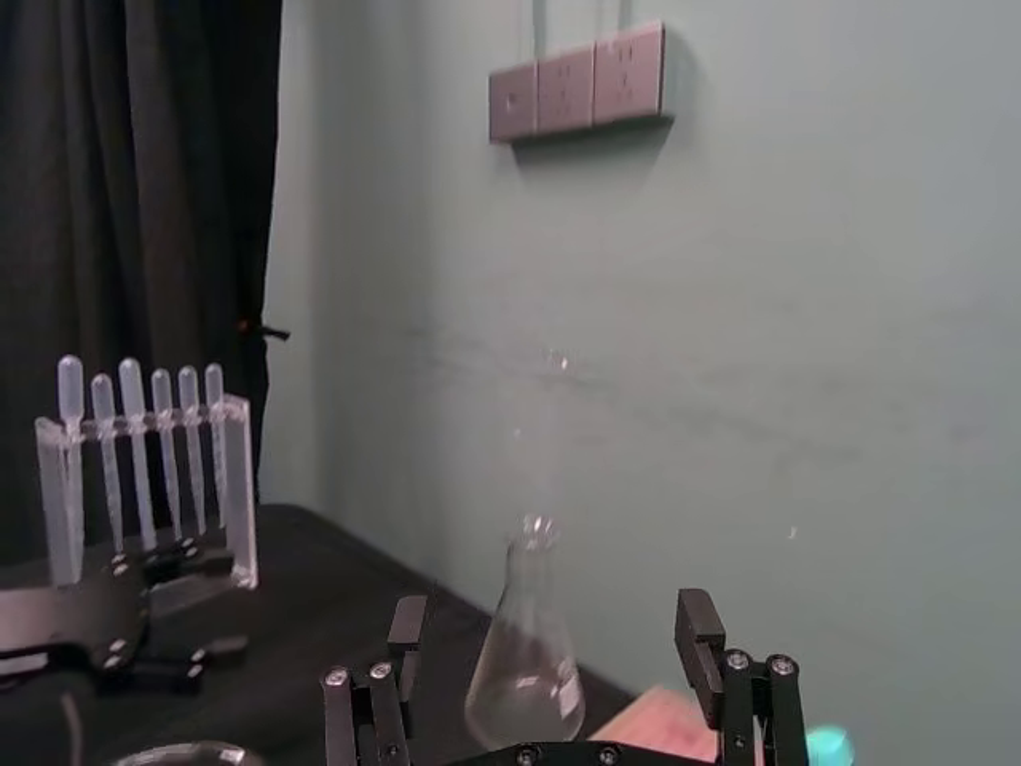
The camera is 33.5 centimetres above the table.
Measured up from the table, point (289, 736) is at 0.0 centimetres.
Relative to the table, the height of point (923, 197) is 40.5 centimetres.
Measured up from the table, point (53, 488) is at 13.8 centimetres.
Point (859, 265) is 34.5 centimetres above the table.
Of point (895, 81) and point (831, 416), point (831, 416) is lower.
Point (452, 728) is 0.0 centimetres above the table.
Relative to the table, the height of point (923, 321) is 29.8 centimetres.
